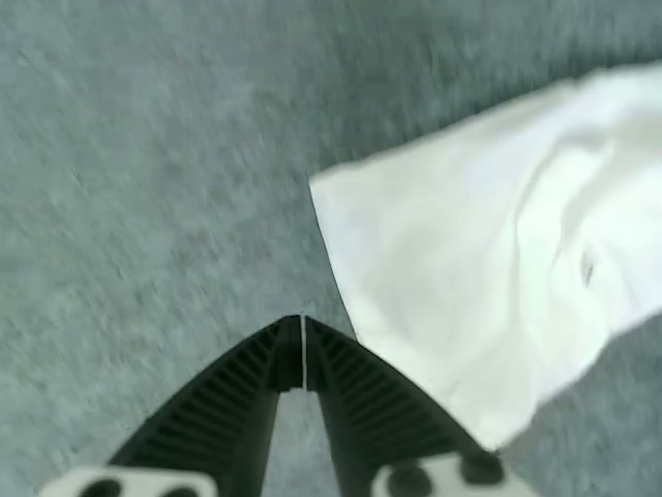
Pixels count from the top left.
Checking: how far is the grey table near (125, 186) from the surface at (578, 348)? Use a full sentence.
=> The real-world distance between the grey table near (125, 186) and the surface at (578, 348) is approximately 22.6 centimeters.
Next, the distance between the white shirt near (486, 260) and the surface at (290, 288). Use a full sentence.
=> Measured in 3D, the distance from the white shirt near (486, 260) to the surface at (290, 288) is 9.4 centimeters.
From this vantage point, how far off is the grey table near (125, 186)? Use a full sentence.
=> The distance between the camera and the grey table near (125, 186) comes out to 23.3 centimeters.
